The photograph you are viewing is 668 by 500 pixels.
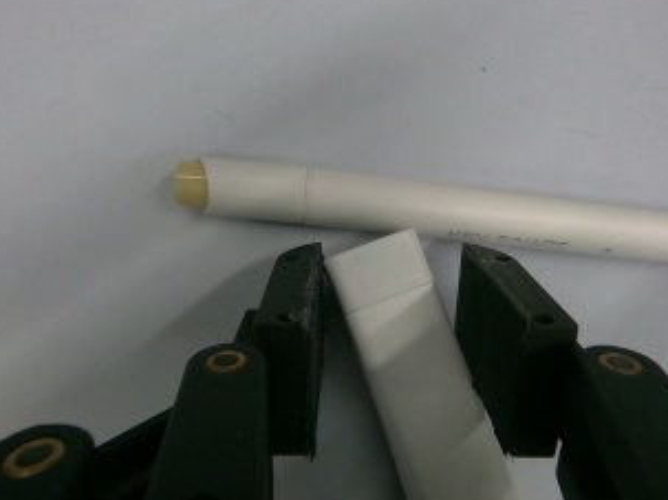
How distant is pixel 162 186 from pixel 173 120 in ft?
0.055

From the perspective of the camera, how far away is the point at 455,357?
0.083 metres

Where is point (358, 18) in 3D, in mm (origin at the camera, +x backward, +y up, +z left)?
(-125, 60, -6)

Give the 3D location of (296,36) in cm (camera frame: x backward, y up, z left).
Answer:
(-12.3, 5.5, 1.0)

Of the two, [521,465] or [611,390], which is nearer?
[611,390]

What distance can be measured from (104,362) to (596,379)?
10.0cm

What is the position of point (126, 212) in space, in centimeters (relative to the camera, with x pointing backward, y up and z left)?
(-11.5, 0.9, 4.9)

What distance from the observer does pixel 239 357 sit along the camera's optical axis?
0.229 feet

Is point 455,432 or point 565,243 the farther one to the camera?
point 565,243

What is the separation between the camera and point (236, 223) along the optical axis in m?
0.115

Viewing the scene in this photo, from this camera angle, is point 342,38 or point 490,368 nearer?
point 490,368

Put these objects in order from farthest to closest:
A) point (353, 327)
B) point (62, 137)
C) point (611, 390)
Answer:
point (62, 137) → point (353, 327) → point (611, 390)

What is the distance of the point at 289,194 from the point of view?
0.106 metres

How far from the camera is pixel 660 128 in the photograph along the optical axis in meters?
0.124

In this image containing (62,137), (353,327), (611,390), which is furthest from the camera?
(62,137)

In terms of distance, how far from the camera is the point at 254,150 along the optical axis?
11.8 centimetres

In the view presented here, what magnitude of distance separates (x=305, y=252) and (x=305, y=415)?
0.144 feet

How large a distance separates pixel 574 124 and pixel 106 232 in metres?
0.120

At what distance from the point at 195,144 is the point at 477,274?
7.4 centimetres

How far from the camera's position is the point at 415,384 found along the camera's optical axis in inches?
3.64

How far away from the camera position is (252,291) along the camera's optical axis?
0.371 feet

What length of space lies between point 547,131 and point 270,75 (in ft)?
0.239

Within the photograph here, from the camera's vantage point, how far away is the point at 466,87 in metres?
0.123
